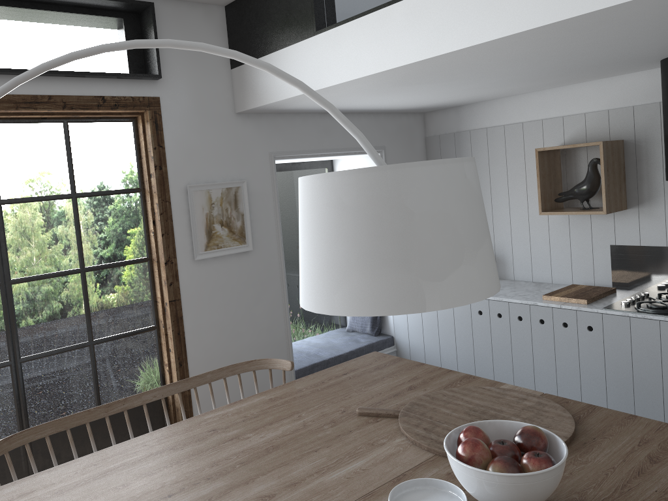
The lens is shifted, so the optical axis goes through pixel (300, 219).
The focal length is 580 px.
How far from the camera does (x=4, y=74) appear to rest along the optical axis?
2.94m

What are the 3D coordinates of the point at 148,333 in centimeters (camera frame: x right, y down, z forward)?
(-95, 71, 358)

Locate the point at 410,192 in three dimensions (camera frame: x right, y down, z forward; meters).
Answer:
(0.21, -0.05, 1.11)

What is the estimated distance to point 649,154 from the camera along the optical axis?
11.8 feet

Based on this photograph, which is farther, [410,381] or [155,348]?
[155,348]

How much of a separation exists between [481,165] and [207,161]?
2.21m

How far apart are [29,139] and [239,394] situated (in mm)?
2039

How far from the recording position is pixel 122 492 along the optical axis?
1.81m

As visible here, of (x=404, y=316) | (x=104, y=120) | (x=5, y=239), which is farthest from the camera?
(x=404, y=316)

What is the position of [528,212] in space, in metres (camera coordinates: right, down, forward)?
(1.70, -0.05, 4.30)

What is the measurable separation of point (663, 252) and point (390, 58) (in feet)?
7.47

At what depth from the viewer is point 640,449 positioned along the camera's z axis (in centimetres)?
178

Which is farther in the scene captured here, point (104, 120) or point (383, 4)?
point (104, 120)

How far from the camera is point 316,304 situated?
3.95 ft

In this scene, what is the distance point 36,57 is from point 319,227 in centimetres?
264

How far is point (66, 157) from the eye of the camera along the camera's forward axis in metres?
3.28

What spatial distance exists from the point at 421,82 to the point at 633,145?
1554mm

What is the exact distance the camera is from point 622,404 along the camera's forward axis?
3.35 metres

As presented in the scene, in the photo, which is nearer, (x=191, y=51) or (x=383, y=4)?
(x=383, y=4)

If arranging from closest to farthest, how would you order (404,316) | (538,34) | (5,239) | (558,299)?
(538,34) < (5,239) < (558,299) < (404,316)

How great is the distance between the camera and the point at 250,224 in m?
3.84

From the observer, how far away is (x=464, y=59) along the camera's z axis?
2627mm

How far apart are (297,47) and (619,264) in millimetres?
2553
